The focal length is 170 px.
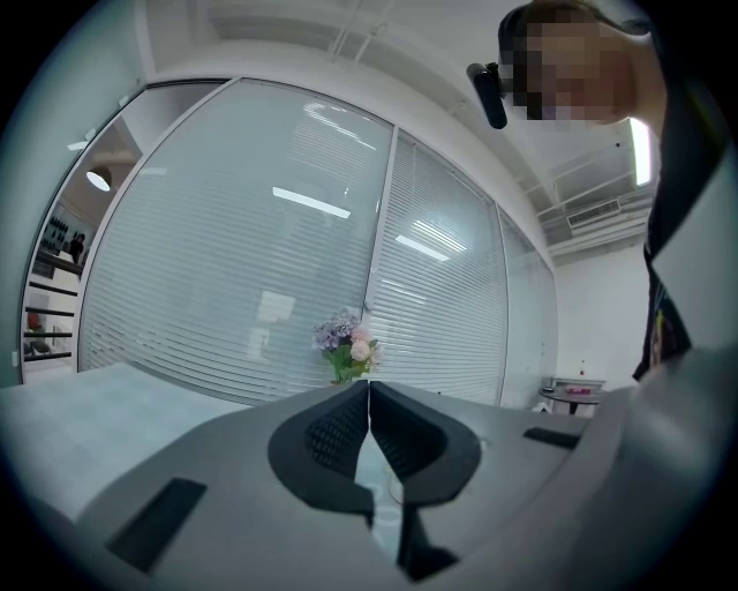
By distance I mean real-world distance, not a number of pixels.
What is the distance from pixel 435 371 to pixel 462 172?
143.0 centimetres

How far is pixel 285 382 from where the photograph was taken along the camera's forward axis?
478 mm

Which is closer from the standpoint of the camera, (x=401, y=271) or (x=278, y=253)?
(x=278, y=253)

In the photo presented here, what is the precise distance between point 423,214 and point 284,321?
814mm

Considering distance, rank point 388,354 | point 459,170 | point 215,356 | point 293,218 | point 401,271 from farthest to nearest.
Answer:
point 459,170 > point 401,271 > point 388,354 > point 293,218 > point 215,356

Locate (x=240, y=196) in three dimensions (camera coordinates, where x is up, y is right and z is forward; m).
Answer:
(0.345, -0.449, 0.475)

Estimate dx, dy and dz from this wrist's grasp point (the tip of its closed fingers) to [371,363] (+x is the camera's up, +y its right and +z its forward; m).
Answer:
(-0.110, -0.002, 0.295)

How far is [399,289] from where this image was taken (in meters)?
0.696

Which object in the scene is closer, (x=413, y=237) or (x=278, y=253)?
(x=278, y=253)

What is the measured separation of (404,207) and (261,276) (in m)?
0.692

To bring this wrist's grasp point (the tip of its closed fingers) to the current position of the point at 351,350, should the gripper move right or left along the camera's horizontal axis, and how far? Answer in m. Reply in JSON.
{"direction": "left", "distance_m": 0.051}

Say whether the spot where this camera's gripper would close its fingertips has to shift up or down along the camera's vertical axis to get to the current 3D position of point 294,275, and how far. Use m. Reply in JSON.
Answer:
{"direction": "up", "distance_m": 0.120}

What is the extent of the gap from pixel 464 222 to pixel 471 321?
2.080 ft

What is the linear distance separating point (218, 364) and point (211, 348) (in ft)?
0.171

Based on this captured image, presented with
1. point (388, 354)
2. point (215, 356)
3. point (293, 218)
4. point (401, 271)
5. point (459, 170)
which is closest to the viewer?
point (215, 356)

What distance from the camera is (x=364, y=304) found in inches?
23.89

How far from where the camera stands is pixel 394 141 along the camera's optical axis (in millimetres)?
833

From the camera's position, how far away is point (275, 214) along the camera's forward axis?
52.5 centimetres

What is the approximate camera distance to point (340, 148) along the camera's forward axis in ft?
2.209

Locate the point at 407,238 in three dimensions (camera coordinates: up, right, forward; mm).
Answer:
(260, 173, 756)

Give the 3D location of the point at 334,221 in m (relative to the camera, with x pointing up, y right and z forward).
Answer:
(0.281, -0.129, 0.616)

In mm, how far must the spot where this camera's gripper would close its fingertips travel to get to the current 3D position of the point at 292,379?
499

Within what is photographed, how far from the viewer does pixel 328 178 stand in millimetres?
626

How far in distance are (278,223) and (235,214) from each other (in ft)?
0.502

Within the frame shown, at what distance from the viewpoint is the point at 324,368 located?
20.93 inches

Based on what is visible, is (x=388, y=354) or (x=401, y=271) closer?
(x=388, y=354)

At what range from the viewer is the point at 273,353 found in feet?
1.563
